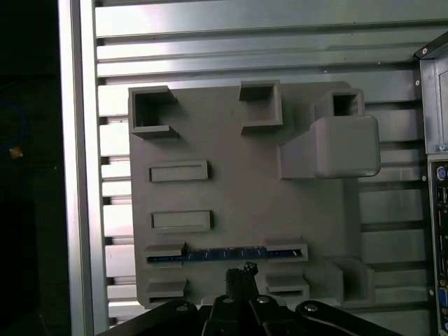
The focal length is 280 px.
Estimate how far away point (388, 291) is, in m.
0.269
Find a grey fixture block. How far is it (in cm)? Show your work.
Location: (189, 169)
Opposite edges: (149, 172), (207, 169)
Apparent size = √((207 − 149)² + (172 − 169)²) = 58 px
Actual size ≈ 5.4 cm
Depth = focal length × actual size ÷ apparent size = 280 × 5.4 ÷ 58 = 26.1 cm
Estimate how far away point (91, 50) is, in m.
0.275
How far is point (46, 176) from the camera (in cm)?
108.6
